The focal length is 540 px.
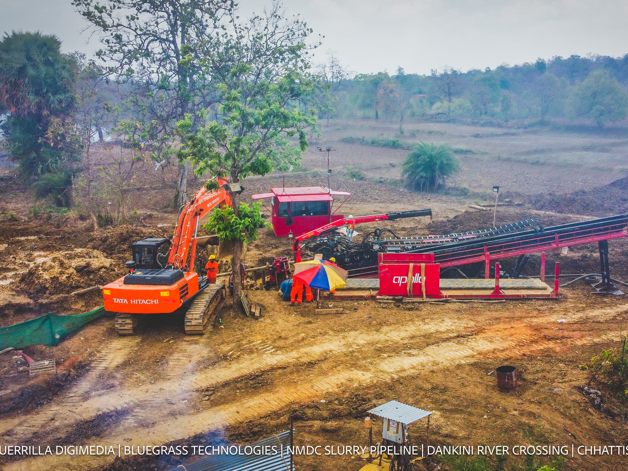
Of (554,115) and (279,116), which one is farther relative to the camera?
(554,115)

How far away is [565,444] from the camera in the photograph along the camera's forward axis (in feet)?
27.0

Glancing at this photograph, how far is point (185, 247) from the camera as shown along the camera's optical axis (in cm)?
1412

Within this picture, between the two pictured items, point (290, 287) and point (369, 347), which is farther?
point (290, 287)

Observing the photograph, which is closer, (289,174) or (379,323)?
(379,323)

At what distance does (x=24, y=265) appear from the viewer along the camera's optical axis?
1751 centimetres

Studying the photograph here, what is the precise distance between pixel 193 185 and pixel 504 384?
90.4 ft

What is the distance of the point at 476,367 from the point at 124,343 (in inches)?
311

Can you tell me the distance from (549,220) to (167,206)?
19647mm

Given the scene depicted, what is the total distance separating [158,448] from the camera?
8.76 metres

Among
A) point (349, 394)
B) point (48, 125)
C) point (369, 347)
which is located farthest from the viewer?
point (48, 125)

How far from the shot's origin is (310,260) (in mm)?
17621

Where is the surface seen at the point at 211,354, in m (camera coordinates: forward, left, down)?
(12.06, 2.23, 2.63)

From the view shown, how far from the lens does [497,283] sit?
50.1 feet

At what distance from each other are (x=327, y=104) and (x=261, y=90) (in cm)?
2305

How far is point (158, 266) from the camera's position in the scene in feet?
44.2

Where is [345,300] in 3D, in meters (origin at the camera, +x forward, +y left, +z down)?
(15.53, -0.93, 1.89)

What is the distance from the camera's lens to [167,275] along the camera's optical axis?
41.2ft

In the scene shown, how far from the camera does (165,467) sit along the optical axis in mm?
8341

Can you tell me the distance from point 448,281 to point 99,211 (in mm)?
16044

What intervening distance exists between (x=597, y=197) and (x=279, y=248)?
19.5 meters

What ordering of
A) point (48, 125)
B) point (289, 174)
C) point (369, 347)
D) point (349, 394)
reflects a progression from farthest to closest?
point (289, 174), point (48, 125), point (369, 347), point (349, 394)

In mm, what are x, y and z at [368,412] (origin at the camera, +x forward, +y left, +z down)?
(7134, -738, 2361)
